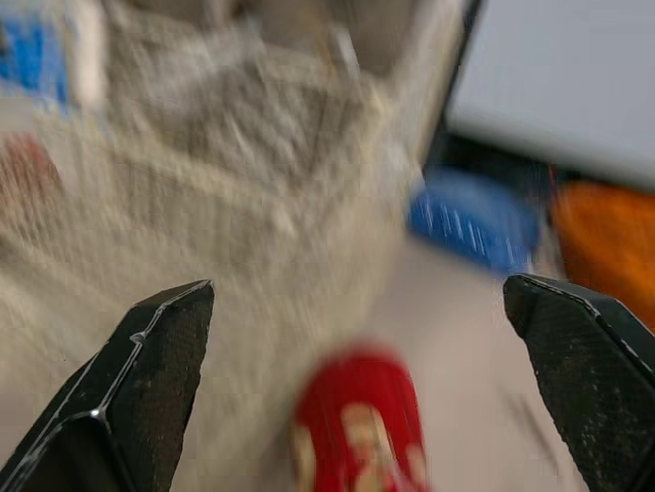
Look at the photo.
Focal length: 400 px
From the viewpoint of this photo, the surface at [160, 382] is 7.0 cm away.
Between the surface at [334, 473] and the surface at [114, 47], the distance is 25.4 cm.
The camera sees the surface at [496, 237] at a depth of 41.5 cm.
The camera depth at the surface at [178, 436] is 7.7 cm.
In this photo, of the surface at [334, 473] and the surface at [178, 393], the more distant one is the surface at [334, 473].
